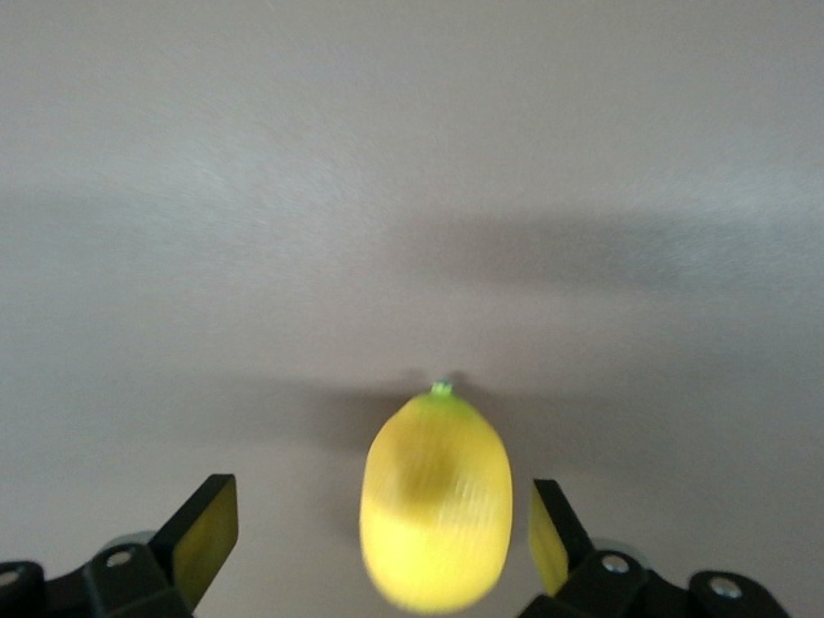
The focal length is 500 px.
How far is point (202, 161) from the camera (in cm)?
22.3
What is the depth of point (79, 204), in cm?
23.0
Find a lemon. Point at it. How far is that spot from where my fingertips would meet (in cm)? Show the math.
Where the fingertips would meet: at (384, 503), depth ≈ 16.4 cm
Lemon: at (435, 496), depth ≈ 18.4 cm
Forward = object depth − fingertip depth = 18.4 − 16.4 = 2.0 cm
Right of the fingertips ≈ 1.8 cm
Down from the fingertips ≈ 0.5 cm
Distance = √(forward² + right² + down²) = √(2.0² + 1.8² + 0.5²) = 2.7 cm
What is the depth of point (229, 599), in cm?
26.1
